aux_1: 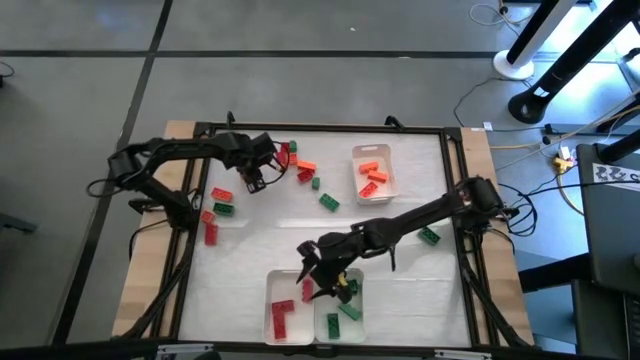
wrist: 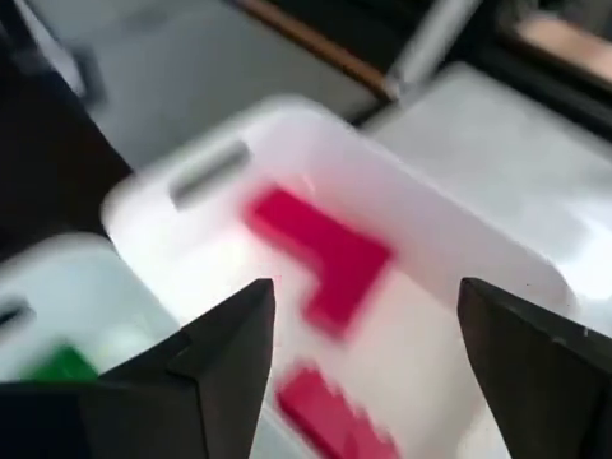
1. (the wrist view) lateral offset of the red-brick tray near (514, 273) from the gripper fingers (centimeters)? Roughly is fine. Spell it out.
right ten centimetres
